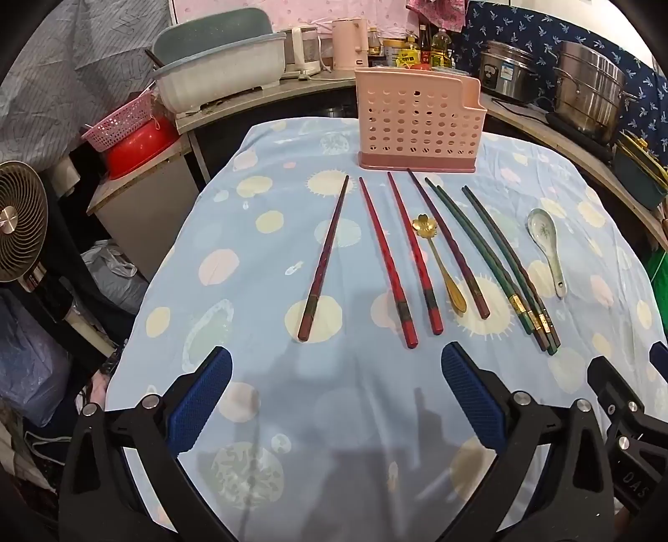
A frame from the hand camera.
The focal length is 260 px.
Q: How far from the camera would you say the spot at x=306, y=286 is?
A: Around 22.5 cm
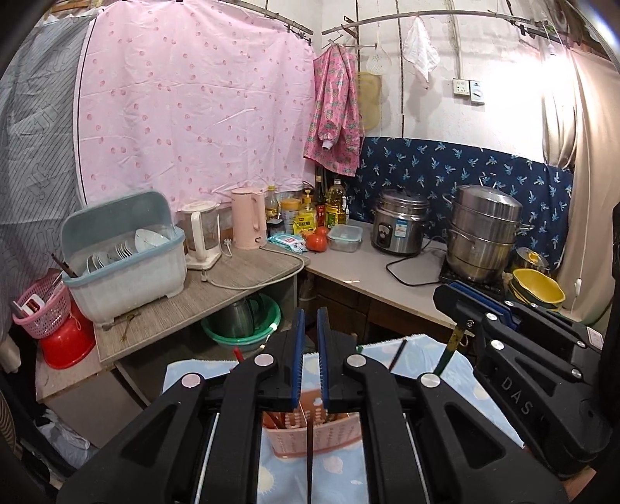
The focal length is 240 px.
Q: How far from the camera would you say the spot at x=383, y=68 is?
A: Around 104.0 cm
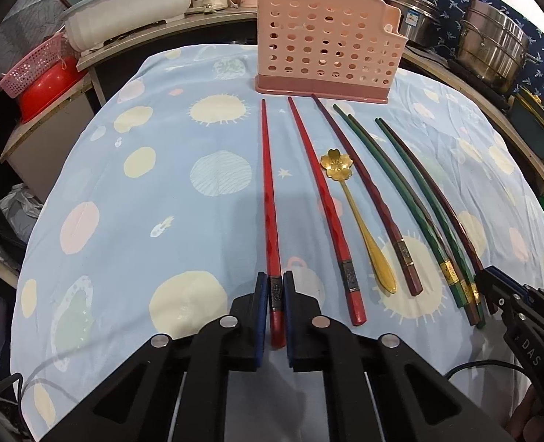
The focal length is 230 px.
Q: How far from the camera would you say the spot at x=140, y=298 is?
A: Around 11.4 cm
